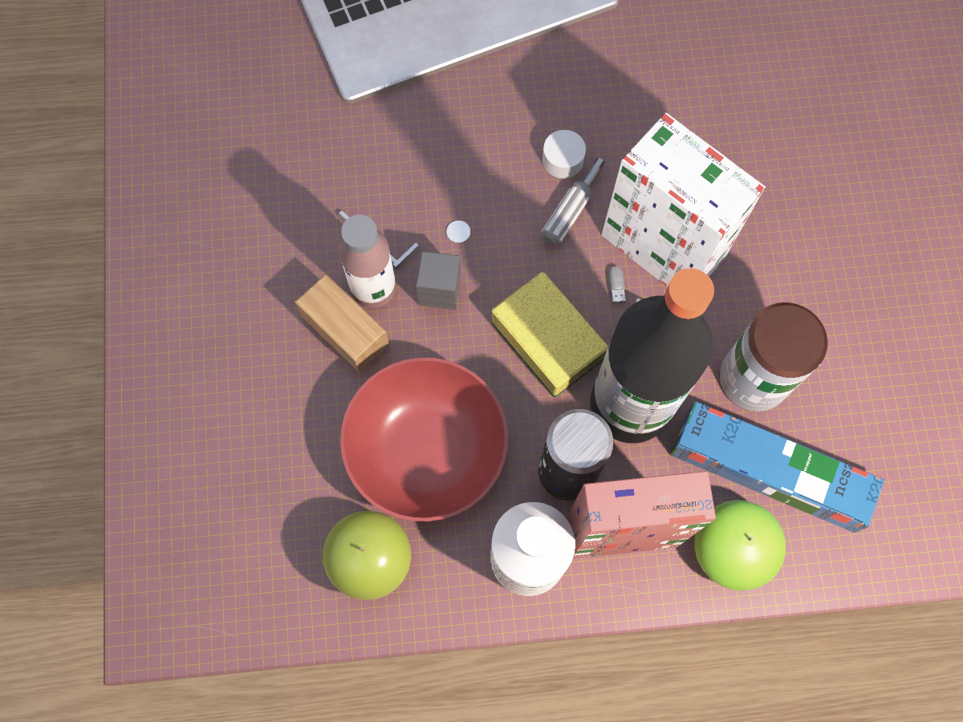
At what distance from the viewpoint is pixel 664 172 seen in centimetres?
91.3

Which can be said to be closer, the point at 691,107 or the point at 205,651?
the point at 205,651

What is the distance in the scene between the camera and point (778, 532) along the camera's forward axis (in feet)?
3.040

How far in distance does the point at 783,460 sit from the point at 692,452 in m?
0.079

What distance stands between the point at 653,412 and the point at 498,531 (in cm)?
15.9

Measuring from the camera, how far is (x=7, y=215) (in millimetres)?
1738

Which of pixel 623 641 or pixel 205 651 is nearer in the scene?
pixel 205 651

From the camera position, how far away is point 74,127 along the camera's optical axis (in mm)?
1783

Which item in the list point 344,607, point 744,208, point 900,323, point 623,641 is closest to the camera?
point 744,208

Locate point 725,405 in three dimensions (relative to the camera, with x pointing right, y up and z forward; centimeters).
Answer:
(22.6, -4.1, 102.0)

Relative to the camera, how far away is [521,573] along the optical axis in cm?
87.0

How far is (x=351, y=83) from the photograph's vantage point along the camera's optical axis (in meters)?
1.103

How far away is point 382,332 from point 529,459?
17.7 centimetres

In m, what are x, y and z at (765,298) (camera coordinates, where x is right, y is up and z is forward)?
(0.272, 0.060, 1.051)

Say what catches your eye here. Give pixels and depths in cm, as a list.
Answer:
- bottle [655, 358]: 80.8 cm
- screwdriver [570, 206]: 105.5 cm

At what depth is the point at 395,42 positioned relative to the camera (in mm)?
1117

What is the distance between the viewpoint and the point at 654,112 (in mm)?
1109

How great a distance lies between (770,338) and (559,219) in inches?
9.69
